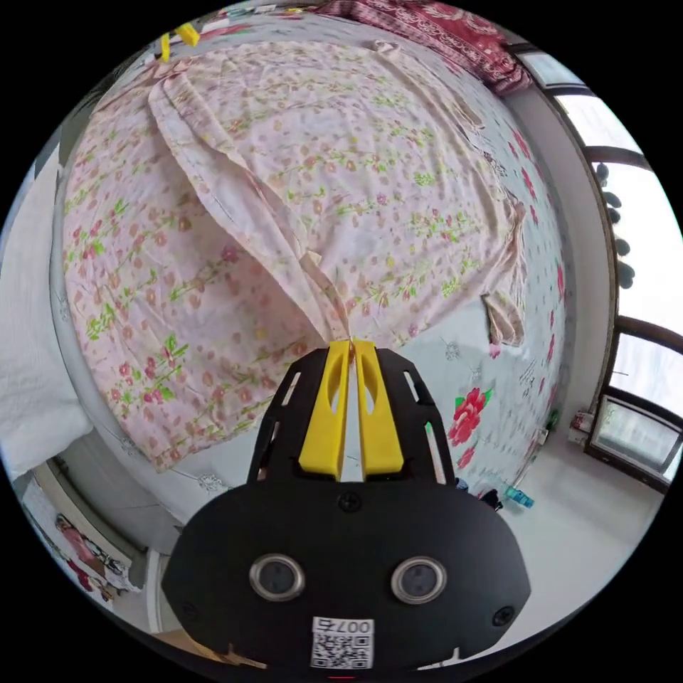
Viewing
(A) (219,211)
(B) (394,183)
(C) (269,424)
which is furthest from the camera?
(B) (394,183)

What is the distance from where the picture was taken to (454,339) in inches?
11.93

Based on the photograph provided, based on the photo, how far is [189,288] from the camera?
150 mm

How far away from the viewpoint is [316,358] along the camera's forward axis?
10.2 cm

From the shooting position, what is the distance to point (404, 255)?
0.233 metres

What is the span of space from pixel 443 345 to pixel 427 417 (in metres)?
0.259

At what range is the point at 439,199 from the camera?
23.9 cm

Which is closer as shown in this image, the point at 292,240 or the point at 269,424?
the point at 269,424

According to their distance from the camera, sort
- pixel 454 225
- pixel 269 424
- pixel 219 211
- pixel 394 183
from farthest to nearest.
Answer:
pixel 454 225 → pixel 394 183 → pixel 219 211 → pixel 269 424

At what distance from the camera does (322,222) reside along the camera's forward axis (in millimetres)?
187

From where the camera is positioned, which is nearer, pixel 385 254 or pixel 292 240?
pixel 292 240

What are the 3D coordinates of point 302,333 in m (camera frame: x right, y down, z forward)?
(-0.043, -0.016, 0.202)

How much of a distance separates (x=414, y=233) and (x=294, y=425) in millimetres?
272

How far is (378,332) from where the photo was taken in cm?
23.7

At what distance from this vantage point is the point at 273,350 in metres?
0.195

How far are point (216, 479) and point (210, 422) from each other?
0.095 m

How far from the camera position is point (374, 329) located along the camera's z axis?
0.235 m

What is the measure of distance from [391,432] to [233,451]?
0.734 ft

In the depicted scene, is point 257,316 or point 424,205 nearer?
point 257,316

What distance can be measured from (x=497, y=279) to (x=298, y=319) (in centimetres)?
39.5

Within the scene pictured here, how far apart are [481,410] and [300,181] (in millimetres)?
546

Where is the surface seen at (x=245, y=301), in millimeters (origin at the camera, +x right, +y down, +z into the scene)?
(-94, -45, 175)

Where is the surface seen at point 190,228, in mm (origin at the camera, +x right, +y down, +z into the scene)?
(-148, -116, 137)
